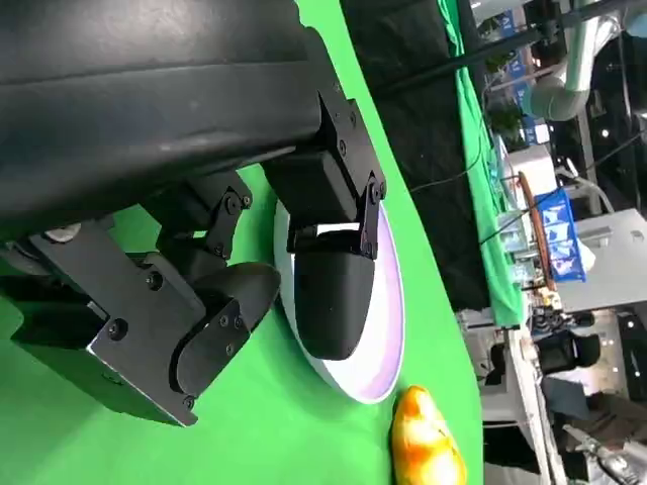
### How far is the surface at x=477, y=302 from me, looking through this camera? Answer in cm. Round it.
104

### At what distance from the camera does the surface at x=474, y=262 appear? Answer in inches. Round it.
39

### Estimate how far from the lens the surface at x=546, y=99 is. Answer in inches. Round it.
57

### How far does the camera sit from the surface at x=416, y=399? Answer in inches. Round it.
14

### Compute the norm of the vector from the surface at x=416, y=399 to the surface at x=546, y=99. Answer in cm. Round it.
146

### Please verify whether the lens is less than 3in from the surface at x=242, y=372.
No

